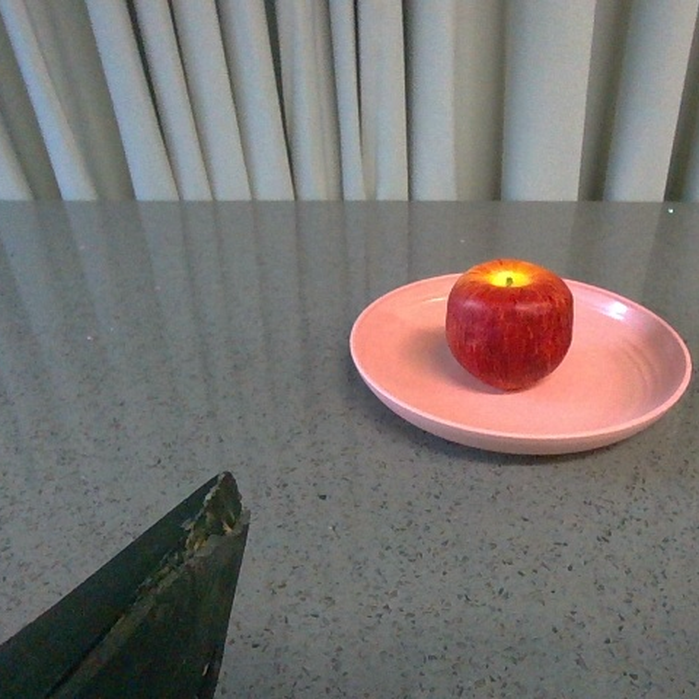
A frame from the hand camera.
Camera view: the plate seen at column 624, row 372 left or right of the gripper?
I'd say right.
Camera view: the apple left or right of the gripper?
I'd say right.
The apple: still ahead of the fingertips after they advance 30 cm in the direction they face? Write 1 for yes and 0 for no.
0
Project the fingertip-to-plate vector onto the approach axis: how long is it?
22.1 cm.
